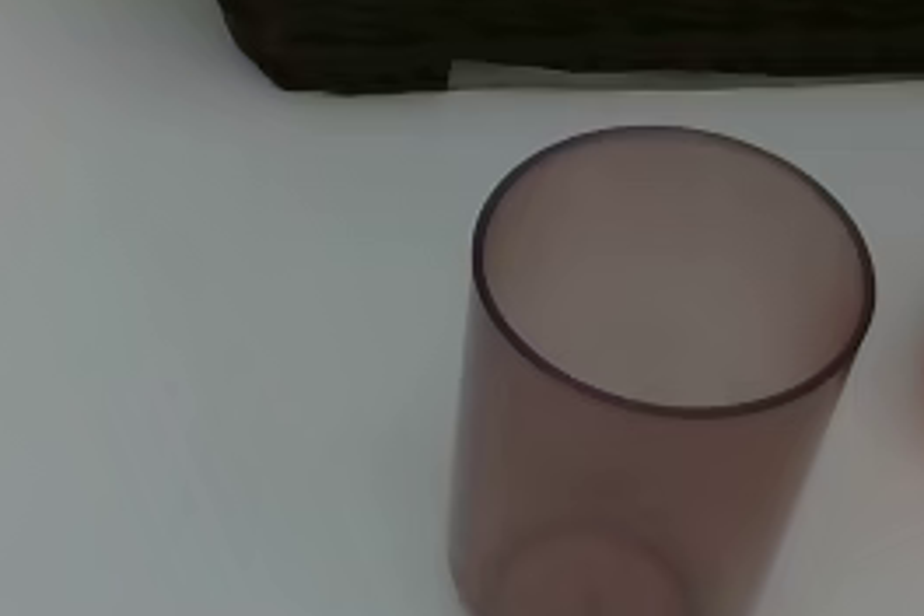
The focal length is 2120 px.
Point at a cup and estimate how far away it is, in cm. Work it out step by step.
Position in the image: (677, 292)
Edges: (465, 393), (828, 422)
Size in pixels = sqrt((828 - 465)^2 + (422 - 393)^2) = 364 px
Real size ≈ 6.4 cm
Depth = focal length * real size / size in pixels = 2120 * 6.4 / 364 = 37.3 cm
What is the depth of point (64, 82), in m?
0.531
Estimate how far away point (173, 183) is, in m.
0.512
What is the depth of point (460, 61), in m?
0.518
